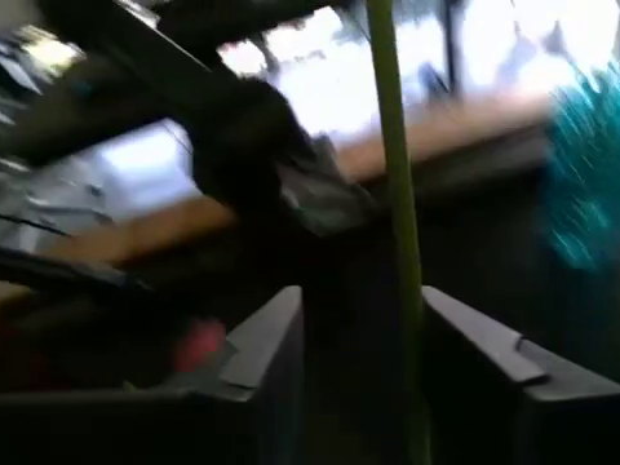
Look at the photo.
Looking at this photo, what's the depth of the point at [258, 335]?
around 7.6 centimeters

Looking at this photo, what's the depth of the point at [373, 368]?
around 28.7 centimeters

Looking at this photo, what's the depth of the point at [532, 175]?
around 38.2 centimeters

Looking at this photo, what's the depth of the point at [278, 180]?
around 38.7 centimeters

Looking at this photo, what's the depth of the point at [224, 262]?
around 39.6 centimeters

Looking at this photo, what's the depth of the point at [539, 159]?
around 37.9 centimeters

